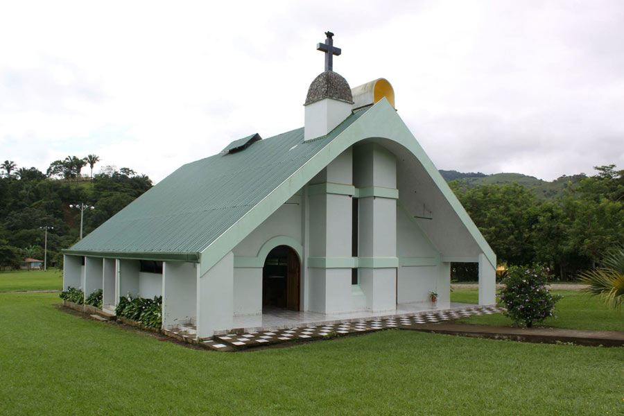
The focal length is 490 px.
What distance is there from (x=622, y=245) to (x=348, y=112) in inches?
325

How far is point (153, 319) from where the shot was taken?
11664mm

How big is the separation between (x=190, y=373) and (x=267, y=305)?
8.24 meters

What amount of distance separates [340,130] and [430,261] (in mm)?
6682

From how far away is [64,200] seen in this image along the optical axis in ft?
262

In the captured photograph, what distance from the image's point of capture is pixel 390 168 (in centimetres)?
1524

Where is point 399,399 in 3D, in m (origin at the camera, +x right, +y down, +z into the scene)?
(1.08, 2.37, 6.07)

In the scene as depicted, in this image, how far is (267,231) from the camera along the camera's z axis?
13.3 metres

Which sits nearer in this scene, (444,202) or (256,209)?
(256,209)

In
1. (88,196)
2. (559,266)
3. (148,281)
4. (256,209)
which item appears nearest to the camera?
(256,209)

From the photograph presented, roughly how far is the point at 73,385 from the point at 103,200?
6884 cm

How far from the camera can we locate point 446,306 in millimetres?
16312

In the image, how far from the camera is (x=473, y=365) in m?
7.69

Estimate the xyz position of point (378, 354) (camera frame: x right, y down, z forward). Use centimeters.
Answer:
(118, 258, 863)

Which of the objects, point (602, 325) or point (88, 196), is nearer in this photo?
point (602, 325)

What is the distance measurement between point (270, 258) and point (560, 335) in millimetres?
9423

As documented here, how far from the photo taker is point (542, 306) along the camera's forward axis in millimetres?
11094

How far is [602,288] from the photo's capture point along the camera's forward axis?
8.09 m

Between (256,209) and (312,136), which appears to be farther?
(312,136)

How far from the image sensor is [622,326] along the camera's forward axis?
11.3 meters

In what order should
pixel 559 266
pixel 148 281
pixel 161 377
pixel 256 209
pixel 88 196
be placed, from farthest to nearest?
pixel 88 196 > pixel 559 266 > pixel 148 281 > pixel 256 209 > pixel 161 377

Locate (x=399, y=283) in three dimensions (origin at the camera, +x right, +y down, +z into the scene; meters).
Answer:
(3.02, 2.59, 16.91)

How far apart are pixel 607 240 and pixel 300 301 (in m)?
25.3
